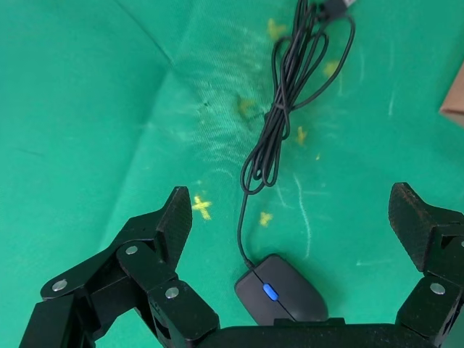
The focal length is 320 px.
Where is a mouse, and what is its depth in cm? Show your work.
Position in the image: (277, 293)
Opposite edges: (255, 320), (306, 280)
Span in pixels = sqrt((306 - 255)**2 + (320 - 280)**2) = 65 px
True span ~ 6.1 cm
Depth = focal length * true span / span in pixels = 320 * 6.1 / 65 = 30.0 cm
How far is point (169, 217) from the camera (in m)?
0.121
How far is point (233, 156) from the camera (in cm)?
24.2
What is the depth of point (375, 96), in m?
0.268
